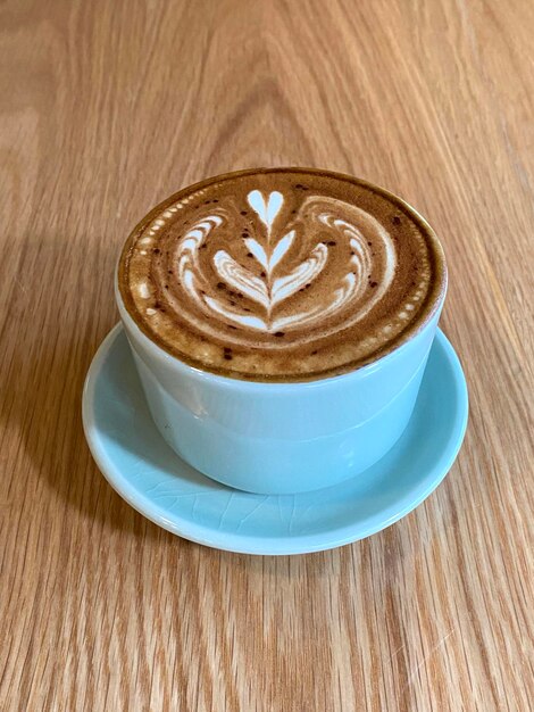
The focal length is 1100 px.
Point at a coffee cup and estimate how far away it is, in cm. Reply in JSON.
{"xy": [292, 406], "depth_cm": 31.8}
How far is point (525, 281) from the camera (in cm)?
43.2
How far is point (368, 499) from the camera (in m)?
0.348
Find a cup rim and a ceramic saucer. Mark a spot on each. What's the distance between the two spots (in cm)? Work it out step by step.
Cup rim: pixel (264, 380), depth ≈ 31.6 cm
Ceramic saucer: pixel (264, 513), depth ≈ 34.9 cm
Offset in the image plane ≈ 4.3 cm
Depth offset = 34.9 - 31.6 = 3.3 cm
Straight-line distance = √(offset in the image plane² + depth offset²) = √(4.3² + 3.3²) = 5.4 cm
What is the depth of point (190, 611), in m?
0.334
